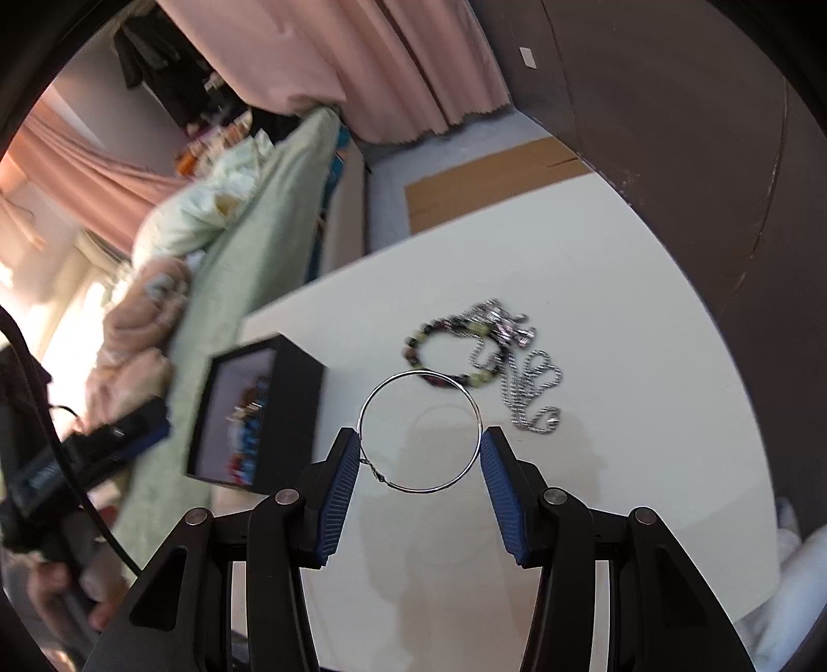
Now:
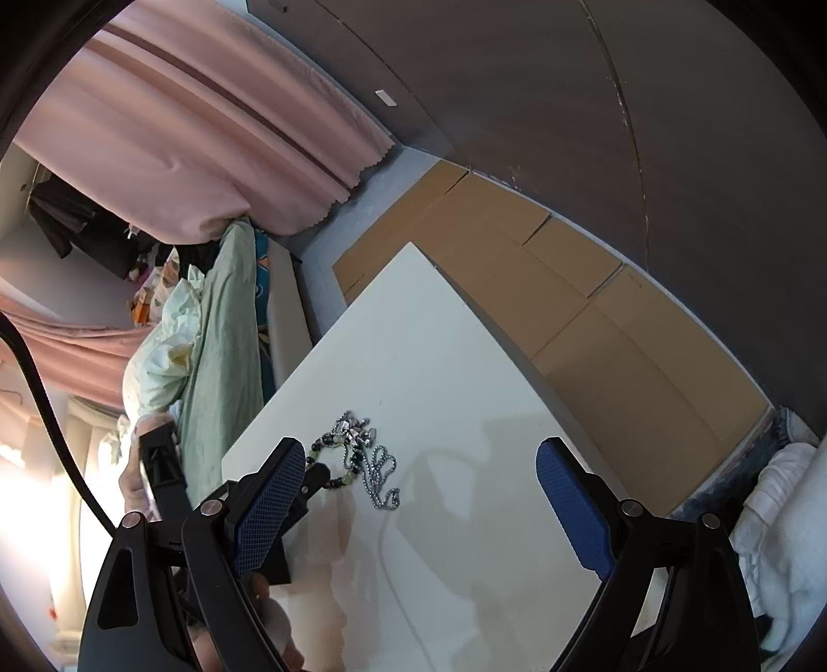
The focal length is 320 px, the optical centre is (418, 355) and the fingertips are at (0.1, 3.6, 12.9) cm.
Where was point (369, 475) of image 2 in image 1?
[514, 382]
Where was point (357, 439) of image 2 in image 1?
[510, 334]
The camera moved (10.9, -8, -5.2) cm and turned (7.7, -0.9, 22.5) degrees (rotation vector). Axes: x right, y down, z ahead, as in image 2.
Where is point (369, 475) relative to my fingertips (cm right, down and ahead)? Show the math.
In image 1: (514, 382)
Lens distortion: small
Without the rotation = (514, 382) rotated by (-7.7, 0.9, -22.5) degrees = (532, 384)
Disparity in x = 532 - 369 = 163 px
Pixels from centre = 532 - 418 = 114 px
Depth = (focal length * move right - pixels from centre * move ahead) / disparity = (320 * 10.9 - 114 * (-5.2)) / 163 = (3488 - (-592.8)) / 163 = 4080.8 / 163 = 25.0 cm
Right of the camera ≈ -4.0 cm
Down from the camera ≈ 9.9 cm
From the fingertips = (right, down, depth) - fingertips = (-4.0, 9.9, 25.0) - (0.1, 3.6, 12.9) = (-4.1, 6.3, 12.1) cm
Between the fingers? no
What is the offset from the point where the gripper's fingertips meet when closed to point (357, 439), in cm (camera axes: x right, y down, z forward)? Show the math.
In image 1: (510, 334)
Lens distortion: small
Without the rotation = (510, 334) rotated by (-7.7, 0.9, -22.5) degrees = (508, 341)
Disparity in x = 508 - 357 = 151 px
Pixels from centre = 508 - 418 = 90 px
Depth = (focal length * move right - pixels from centre * move ahead) / disparity = (320 * 10.9 - 90 * (-5.2)) / 151 = (3488 - (-468)) / 151 = 3956 / 151 = 26.2 cm
Right of the camera ≈ -5.2 cm
Down from the camera ≈ 7.1 cm
From the fingertips = (right, down, depth) - fingertips = (-5.2, 7.1, 26.2) - (0.1, 3.6, 12.9) = (-5.3, 3.5, 13.3) cm
Between the fingers? no
